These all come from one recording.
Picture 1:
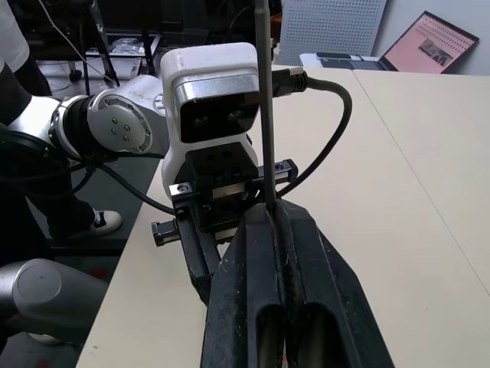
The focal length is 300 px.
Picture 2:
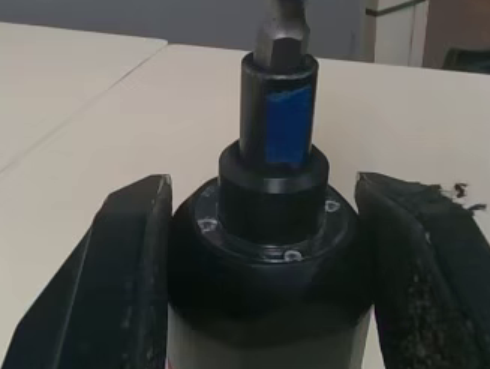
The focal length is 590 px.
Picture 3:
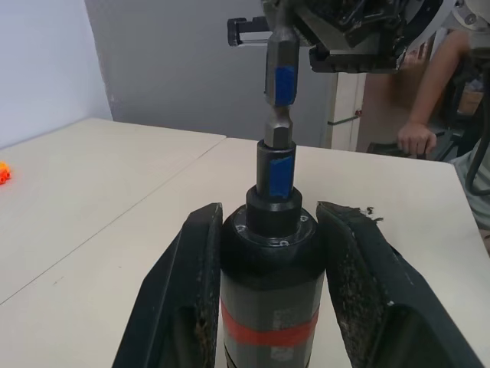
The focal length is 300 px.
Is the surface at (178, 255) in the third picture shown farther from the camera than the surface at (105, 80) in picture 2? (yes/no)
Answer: no
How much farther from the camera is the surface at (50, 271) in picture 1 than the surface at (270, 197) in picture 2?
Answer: 30.7 centimeters
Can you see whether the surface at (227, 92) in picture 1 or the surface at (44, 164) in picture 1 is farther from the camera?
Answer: the surface at (44, 164) in picture 1
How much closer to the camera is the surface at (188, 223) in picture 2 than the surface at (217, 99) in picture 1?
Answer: 4.4 centimeters
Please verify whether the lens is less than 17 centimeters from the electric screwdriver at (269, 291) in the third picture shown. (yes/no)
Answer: yes
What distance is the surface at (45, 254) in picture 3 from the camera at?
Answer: 30.6 centimeters
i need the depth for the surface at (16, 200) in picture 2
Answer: 35.5 centimeters
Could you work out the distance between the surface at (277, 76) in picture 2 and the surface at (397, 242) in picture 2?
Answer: 2.7 centimeters
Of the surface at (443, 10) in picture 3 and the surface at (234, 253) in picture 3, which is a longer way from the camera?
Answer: the surface at (443, 10) in picture 3
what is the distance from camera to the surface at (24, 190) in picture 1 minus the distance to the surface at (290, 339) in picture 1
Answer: 24.6 centimeters
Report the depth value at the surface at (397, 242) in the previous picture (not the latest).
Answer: 8.0 centimeters
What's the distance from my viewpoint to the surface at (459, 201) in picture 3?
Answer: 35.8 centimeters
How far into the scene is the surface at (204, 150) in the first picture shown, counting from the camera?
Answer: 16.8 centimeters
